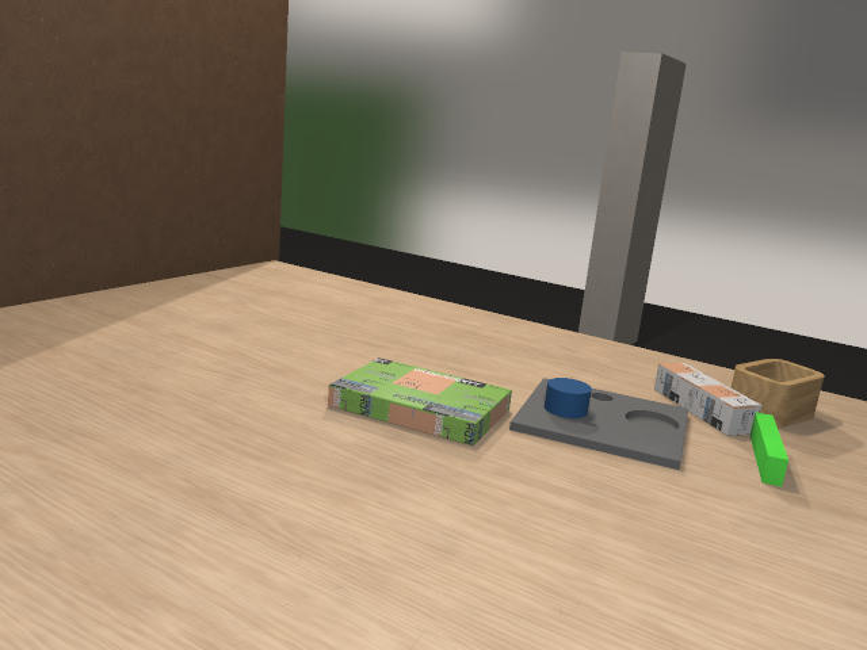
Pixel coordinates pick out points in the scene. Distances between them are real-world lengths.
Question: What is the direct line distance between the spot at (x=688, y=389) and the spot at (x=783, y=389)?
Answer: about 88 mm

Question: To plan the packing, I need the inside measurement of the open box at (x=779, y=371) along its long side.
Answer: about 71 mm

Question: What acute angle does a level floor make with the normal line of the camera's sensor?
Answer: about 16°

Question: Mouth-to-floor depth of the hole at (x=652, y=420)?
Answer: about 7 mm

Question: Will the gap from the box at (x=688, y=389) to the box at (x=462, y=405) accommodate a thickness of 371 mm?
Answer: no

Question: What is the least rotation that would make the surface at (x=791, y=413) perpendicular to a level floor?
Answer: about 0°

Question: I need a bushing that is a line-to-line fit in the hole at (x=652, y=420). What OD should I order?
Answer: about 50 mm

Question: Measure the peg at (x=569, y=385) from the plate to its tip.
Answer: about 25 mm

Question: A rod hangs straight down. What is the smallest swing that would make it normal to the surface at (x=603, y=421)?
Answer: about 0°

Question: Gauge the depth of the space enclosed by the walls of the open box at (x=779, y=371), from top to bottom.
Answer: about 38 mm

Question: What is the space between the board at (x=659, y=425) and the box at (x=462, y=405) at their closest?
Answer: about 12 mm

